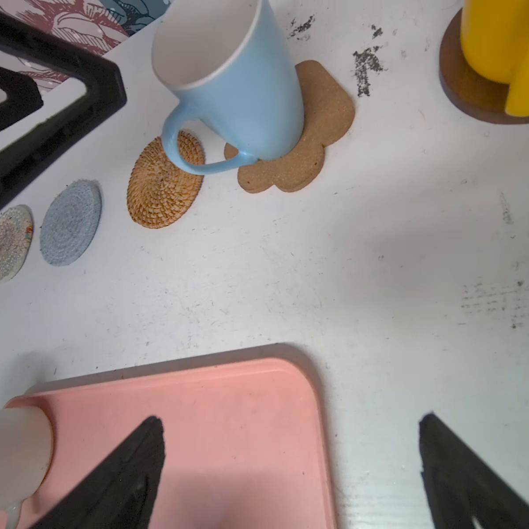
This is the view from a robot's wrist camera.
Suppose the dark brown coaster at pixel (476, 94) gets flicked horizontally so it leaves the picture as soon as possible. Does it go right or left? right
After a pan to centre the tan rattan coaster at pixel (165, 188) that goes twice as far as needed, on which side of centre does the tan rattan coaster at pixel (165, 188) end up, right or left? right
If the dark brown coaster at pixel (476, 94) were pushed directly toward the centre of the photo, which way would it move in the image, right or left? left
